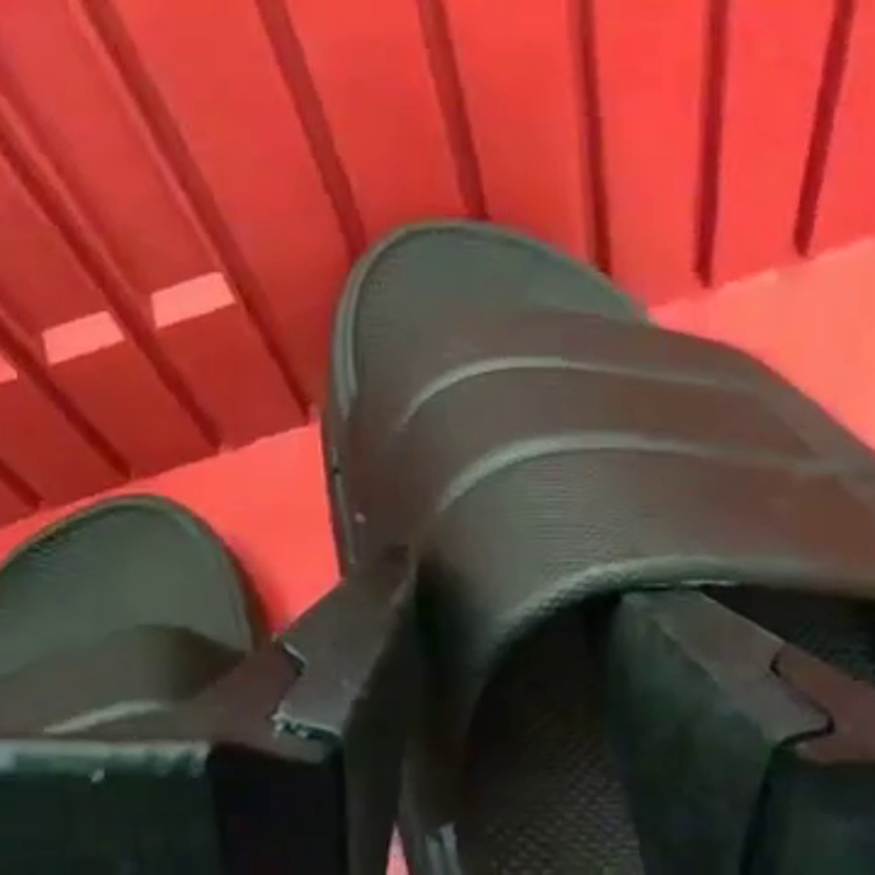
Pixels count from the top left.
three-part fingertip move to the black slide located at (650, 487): Right: 20 millimeters, up: 16 millimeters, back: 4 millimeters.
